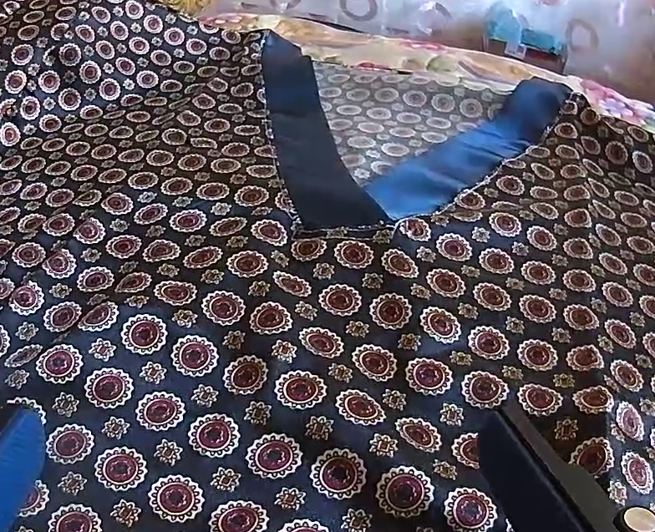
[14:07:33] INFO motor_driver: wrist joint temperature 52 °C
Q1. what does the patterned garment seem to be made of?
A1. it looks like it's made of a thin woven fabric.

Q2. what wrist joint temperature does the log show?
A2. 52 °c

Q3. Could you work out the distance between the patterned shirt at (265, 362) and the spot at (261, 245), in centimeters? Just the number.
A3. 6.4

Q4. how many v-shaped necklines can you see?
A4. just one

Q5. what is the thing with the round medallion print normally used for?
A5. it's normally worn as clothing on the upper body.

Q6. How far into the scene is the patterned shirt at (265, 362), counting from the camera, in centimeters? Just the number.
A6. 17.7

